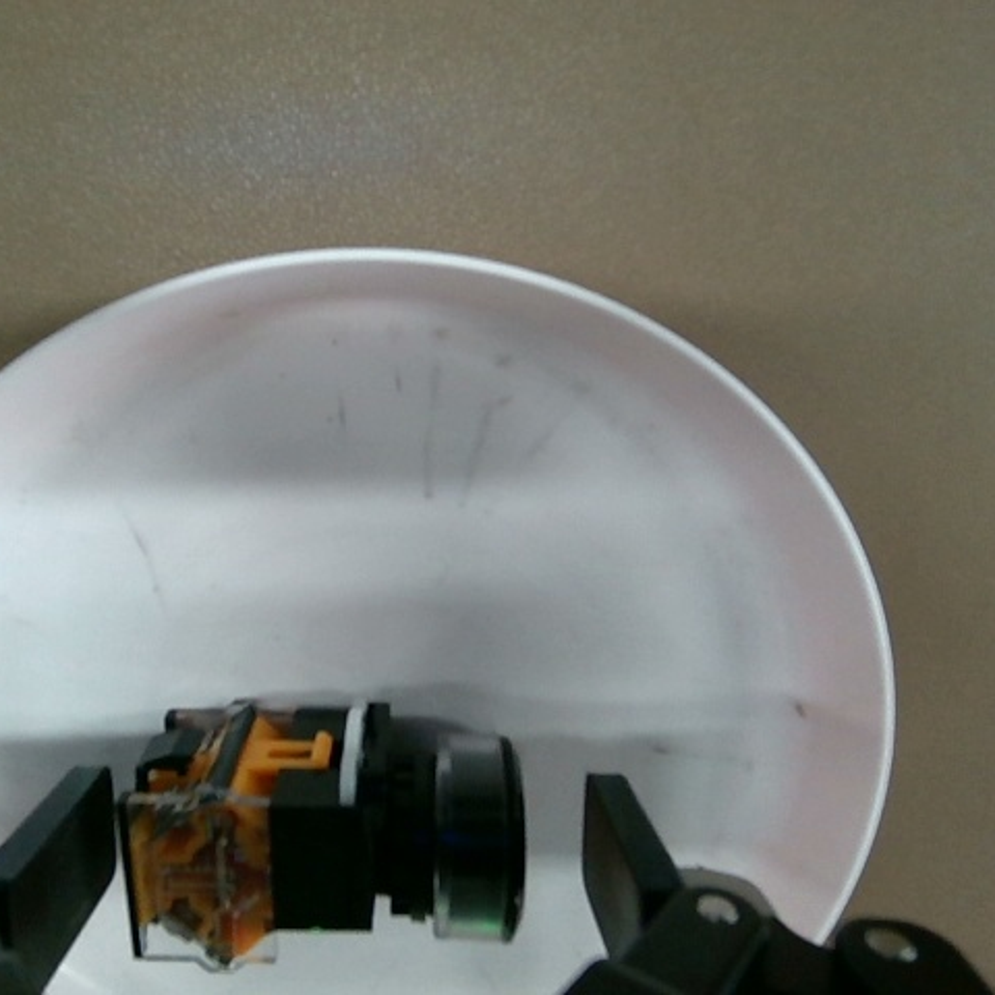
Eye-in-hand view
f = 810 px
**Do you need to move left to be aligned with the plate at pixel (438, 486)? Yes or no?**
No.

